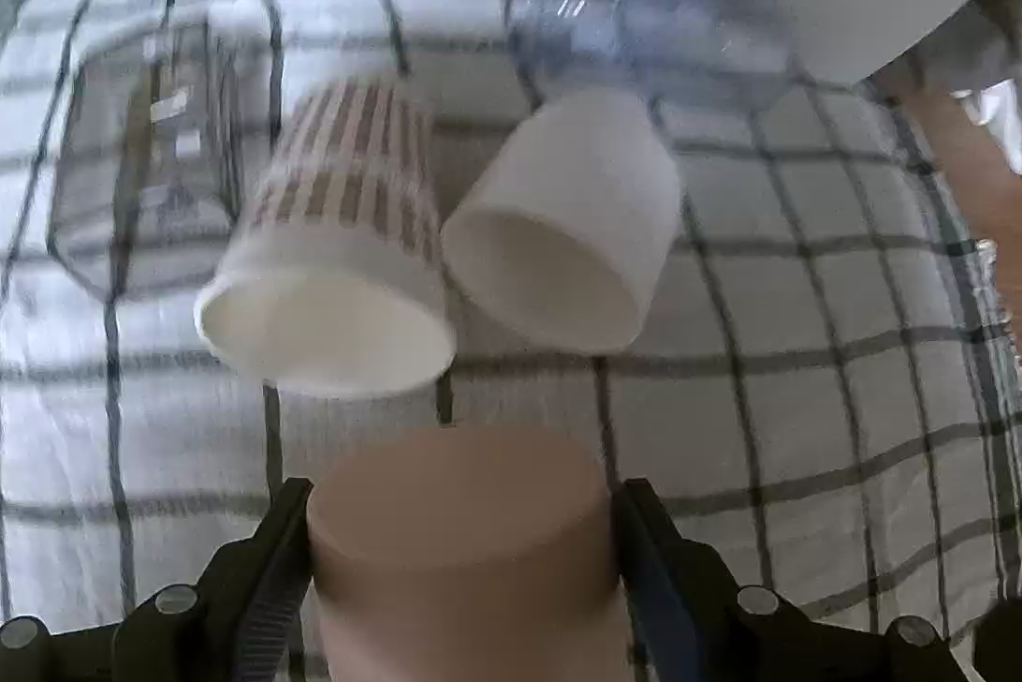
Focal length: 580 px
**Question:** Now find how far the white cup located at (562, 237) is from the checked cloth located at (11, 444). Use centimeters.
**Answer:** 21 centimetres.

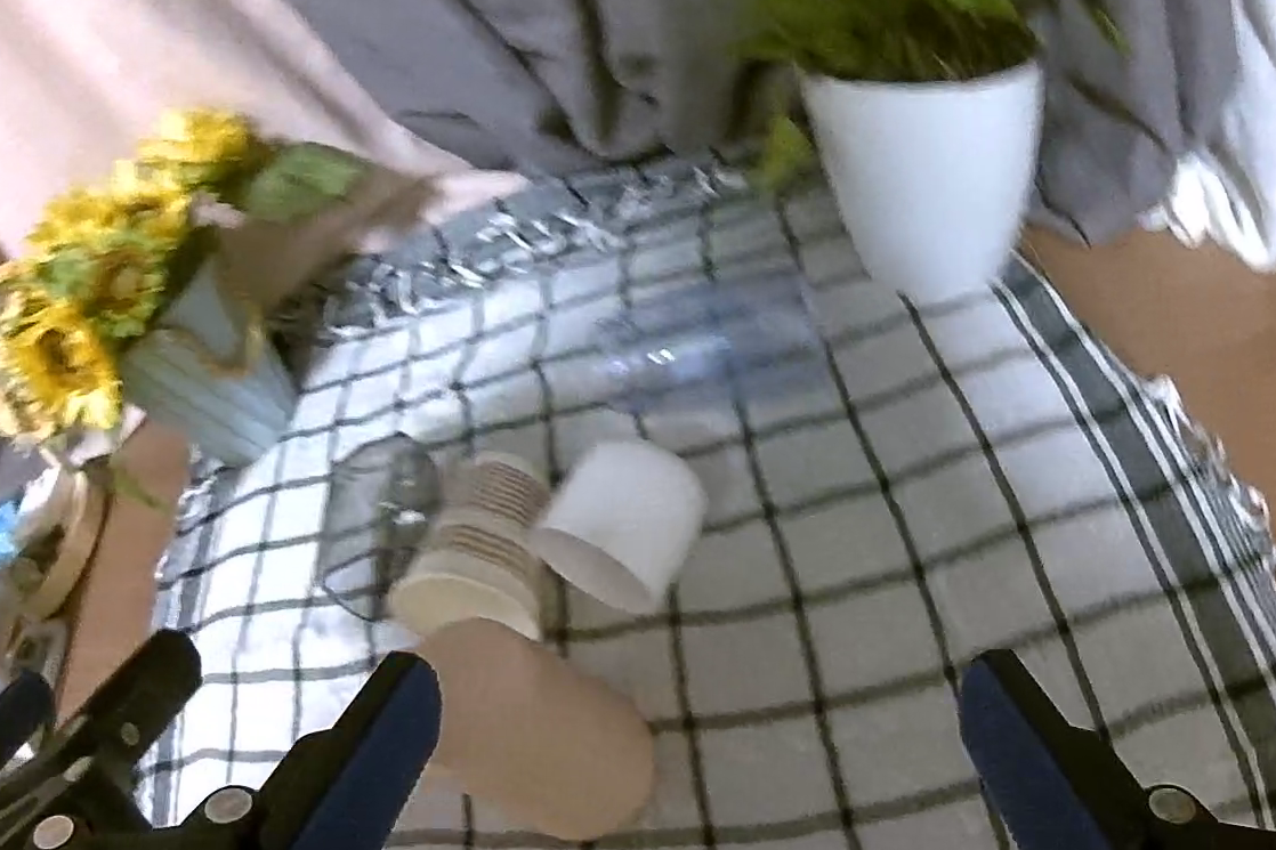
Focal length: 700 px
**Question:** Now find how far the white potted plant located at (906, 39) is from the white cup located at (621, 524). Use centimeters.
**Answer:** 29 centimetres.

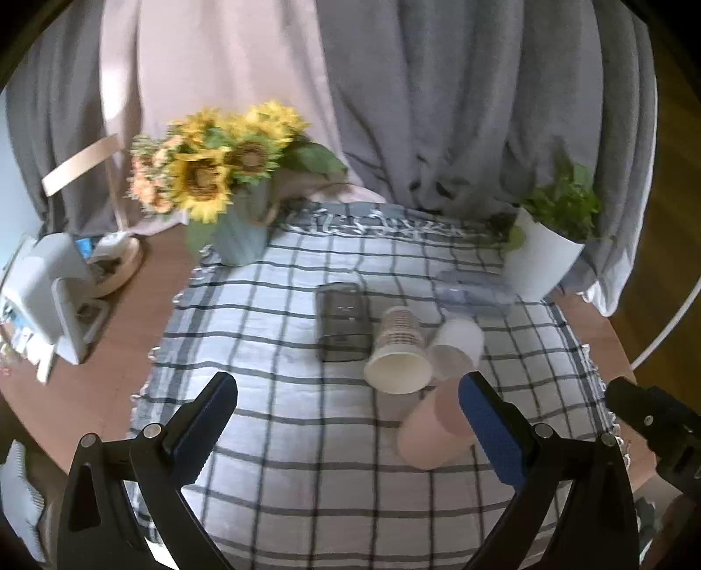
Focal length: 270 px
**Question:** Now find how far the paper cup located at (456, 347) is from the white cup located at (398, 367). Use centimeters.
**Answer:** 7 centimetres.

